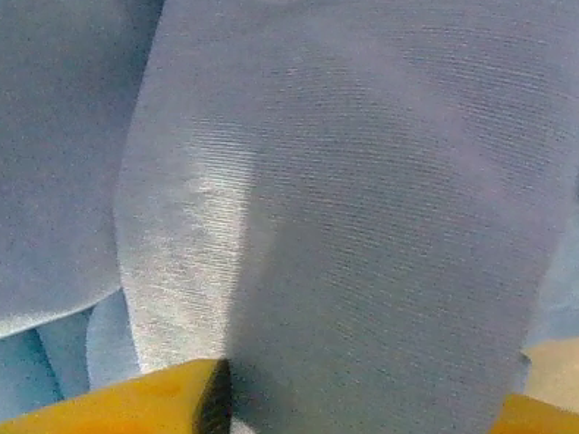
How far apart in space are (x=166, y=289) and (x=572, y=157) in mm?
74

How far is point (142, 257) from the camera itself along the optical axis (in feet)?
0.376

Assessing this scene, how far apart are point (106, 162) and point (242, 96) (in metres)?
0.041

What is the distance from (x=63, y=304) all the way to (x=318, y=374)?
0.064m

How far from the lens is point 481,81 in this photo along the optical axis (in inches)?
3.10

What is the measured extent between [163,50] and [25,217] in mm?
45

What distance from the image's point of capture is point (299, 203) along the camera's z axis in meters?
0.087

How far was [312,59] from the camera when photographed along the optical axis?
0.089 meters

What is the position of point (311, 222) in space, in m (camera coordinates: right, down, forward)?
(0.003, 0.001, 0.086)

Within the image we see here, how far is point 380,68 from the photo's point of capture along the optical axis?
0.277 ft

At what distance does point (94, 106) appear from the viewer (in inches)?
4.69

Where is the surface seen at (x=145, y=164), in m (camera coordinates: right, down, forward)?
(-0.027, -0.010, 0.110)

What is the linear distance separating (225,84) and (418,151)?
3.7 cm

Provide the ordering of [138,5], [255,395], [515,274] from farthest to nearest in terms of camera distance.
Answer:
[138,5] > [255,395] > [515,274]

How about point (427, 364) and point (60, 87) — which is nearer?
point (427, 364)

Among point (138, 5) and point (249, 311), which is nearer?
point (249, 311)

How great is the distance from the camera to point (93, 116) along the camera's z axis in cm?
11.9

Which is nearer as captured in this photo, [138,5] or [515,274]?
[515,274]

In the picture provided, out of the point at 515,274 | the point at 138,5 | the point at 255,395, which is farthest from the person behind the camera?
the point at 138,5

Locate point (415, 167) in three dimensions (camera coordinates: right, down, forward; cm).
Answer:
(1.7, -0.7, 7.8)

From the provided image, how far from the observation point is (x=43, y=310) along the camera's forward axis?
0.123 meters

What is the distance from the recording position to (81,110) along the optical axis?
4.66 inches

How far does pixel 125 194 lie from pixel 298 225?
0.044m
